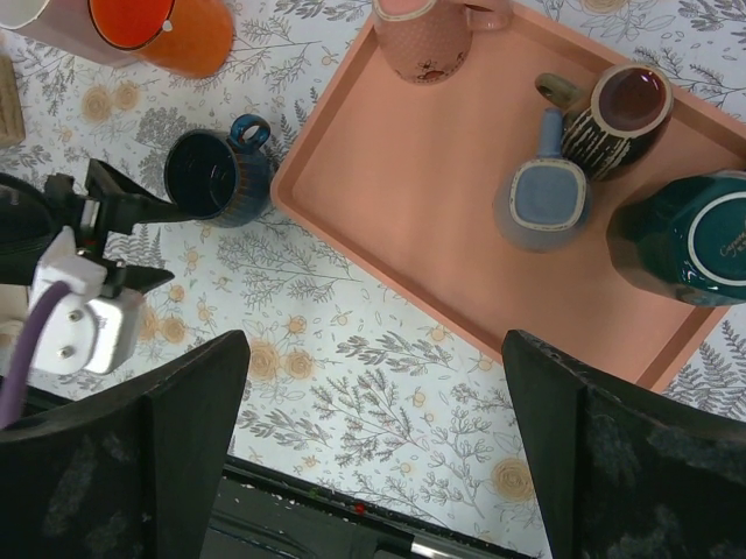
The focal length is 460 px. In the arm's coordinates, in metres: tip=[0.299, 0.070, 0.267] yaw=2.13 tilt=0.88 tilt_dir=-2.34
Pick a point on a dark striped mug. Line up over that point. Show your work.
Dark striped mug: pixel (618, 110)
Going straight down, the gripper lands at: (457, 300)
Error right in the picture ≈ 0.103 m
Error up in the picture ≈ 0.115 m
Picture right, in the arm's axes = (cos(yaw), sin(yaw)) = (cos(2.13), sin(2.13)) = (-0.531, 0.848)
Picture up, in the arm's axes = (-sin(yaw), cos(yaw)) = (-0.848, -0.531)
Move = error right · picture right + error up · picture up = 0.103 · (-0.531, 0.848) + 0.115 · (-0.848, -0.531) = (-0.152, 0.026) m
Goal = tip + move = (0.299, 0.070) + (-0.152, 0.026) = (0.147, 0.096) m
Distance to move = √((-0.152)² + 0.026²) = 0.154 m
Lined up to begin with (within 0.02 m)? 0.154 ≥ 0.02, so no
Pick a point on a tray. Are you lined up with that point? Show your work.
Tray: pixel (408, 199)
Going straight down, the gripper lands at: (457, 300)
Error right in the picture ≈ -0.040 m
Error up in the picture ≈ 0.084 m
Picture right, in the arm's axes = (cos(yaw), sin(yaw)) = (cos(2.13), sin(2.13)) = (-0.531, 0.848)
Picture up, in the arm's axes = (-sin(yaw), cos(yaw)) = (-0.848, -0.531)
Move = error right · picture right + error up · picture up = -0.040 · (-0.531, 0.848) + 0.084 · (-0.848, -0.531) = (-0.050, -0.079) m
Goal = tip + move = (0.299, 0.070) + (-0.050, -0.079) = (0.249, -0.009) m
Distance to move = √((-0.050)² + (-0.079)²) = 0.093 m
Lined up (within 0.02 m)? 0.093 ≥ 0.02, so no
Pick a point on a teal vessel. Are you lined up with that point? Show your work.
Teal vessel: pixel (689, 238)
Going straight down, the gripper lands at: (457, 300)
Error right in the picture ≈ 0.130 m
Error up in the picture ≈ 0.039 m
Picture right, in the arm's axes = (cos(yaw), sin(yaw)) = (cos(2.13), sin(2.13)) = (-0.531, 0.848)
Picture up, in the arm's axes = (-sin(yaw), cos(yaw)) = (-0.848, -0.531)
Move = error right · picture right + error up · picture up = 0.130 · (-0.531, 0.848) + 0.039 · (-0.848, -0.531) = (-0.102, 0.090) m
Goal = tip + move = (0.299, 0.070) + (-0.102, 0.090) = (0.197, 0.160) m
Distance to move = √((-0.102)² + 0.090²) = 0.136 m
Lined up (within 0.02 m)? 0.136 ≥ 0.02, so no
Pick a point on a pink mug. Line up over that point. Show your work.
Pink mug: pixel (422, 42)
Going straight down, the gripper lands at: (457, 300)
Error right in the picture ≈ -0.013 m
Error up in the picture ≈ 0.178 m
Picture right, in the arm's axes = (cos(yaw), sin(yaw)) = (cos(2.13), sin(2.13)) = (-0.531, 0.848)
Picture up, in the arm's axes = (-sin(yaw), cos(yaw)) = (-0.848, -0.531)
Move = error right · picture right + error up · picture up = -0.013 · (-0.531, 0.848) + 0.178 · (-0.848, -0.531) = (-0.144, -0.106) m
Goal = tip + move = (0.299, 0.070) + (-0.144, -0.106) = (0.155, -0.036) m
Distance to move = √((-0.144)² + (-0.106)²) = 0.179 m
Lined up to begin with (within 0.02 m)? 0.179 ≥ 0.02, so no
